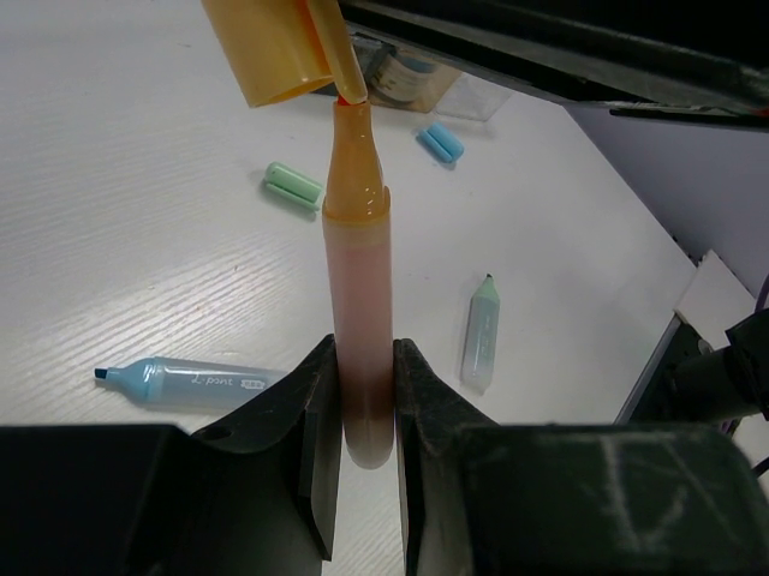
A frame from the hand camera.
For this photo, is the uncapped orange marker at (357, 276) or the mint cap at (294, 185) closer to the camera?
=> uncapped orange marker
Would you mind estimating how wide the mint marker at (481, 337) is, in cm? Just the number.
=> 2.4
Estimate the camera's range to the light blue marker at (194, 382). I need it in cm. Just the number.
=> 24.4
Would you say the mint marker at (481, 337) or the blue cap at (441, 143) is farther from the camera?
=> blue cap
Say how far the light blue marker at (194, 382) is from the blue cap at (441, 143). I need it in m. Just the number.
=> 0.314
